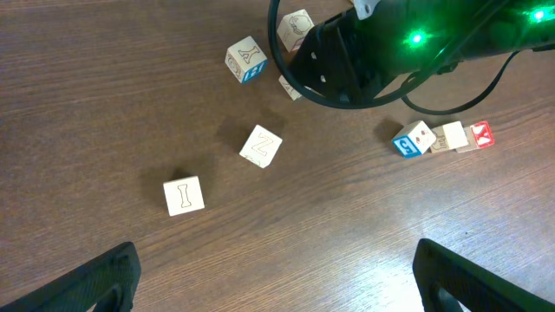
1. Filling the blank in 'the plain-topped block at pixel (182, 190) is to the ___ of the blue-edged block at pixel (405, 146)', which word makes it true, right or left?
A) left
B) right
A
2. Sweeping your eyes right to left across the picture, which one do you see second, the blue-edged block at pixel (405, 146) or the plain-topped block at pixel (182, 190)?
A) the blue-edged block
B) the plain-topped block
B
